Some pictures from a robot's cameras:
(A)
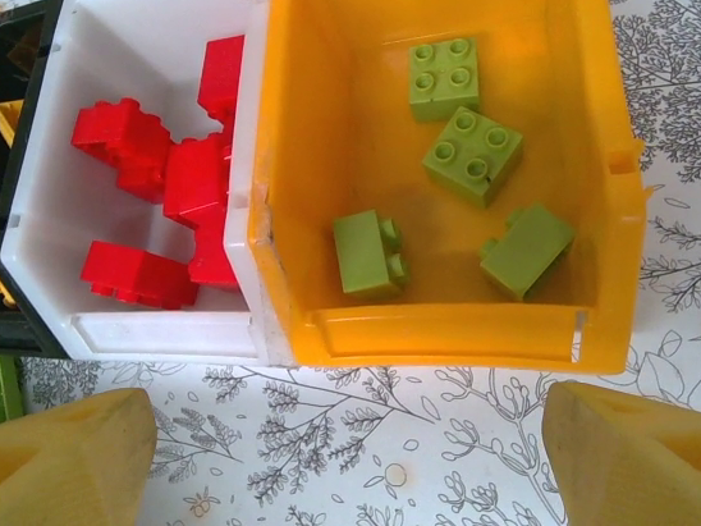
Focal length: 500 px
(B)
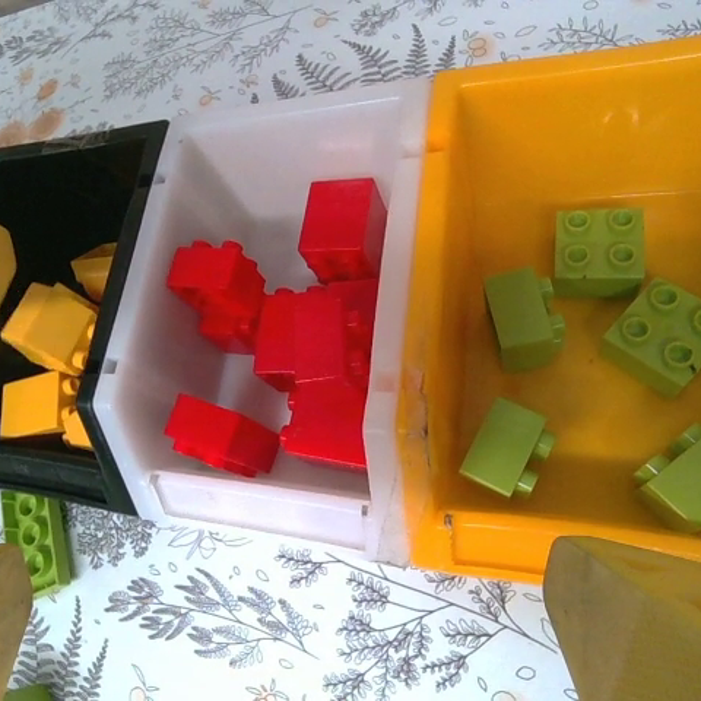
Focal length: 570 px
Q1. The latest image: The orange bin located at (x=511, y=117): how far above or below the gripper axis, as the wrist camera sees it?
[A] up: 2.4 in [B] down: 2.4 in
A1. [A]

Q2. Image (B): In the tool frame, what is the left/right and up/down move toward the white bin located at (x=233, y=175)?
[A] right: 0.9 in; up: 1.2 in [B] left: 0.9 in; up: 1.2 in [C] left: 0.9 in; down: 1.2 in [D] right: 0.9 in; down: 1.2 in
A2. [B]

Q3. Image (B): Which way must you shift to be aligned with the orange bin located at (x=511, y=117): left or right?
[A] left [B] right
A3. [B]

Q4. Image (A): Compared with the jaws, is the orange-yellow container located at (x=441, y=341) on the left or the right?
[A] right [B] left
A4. [A]

